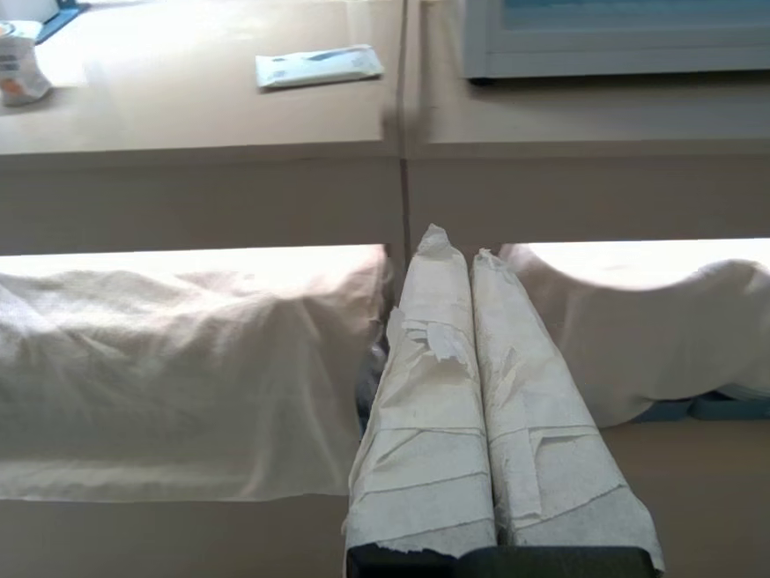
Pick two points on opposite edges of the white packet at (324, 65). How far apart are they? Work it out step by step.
True size ≈ 11.7 cm
Opposite edges: (257, 73), (377, 60)
Size in pixels = sqrt((377 - 257)^2 + (73 - 60)^2) = 121 px
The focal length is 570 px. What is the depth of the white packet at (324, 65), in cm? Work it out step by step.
Distance = focal length * true size / size in pixels = 570 * 11.7 / 121 = 55.1 cm
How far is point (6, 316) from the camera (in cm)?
77.6
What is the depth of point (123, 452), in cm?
79.2
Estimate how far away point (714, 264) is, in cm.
69.7
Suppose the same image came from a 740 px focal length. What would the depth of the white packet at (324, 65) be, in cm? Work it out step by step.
Distance = focal length * true size / size in pixels = 740 * 11.7 / 121 = 71.6 cm
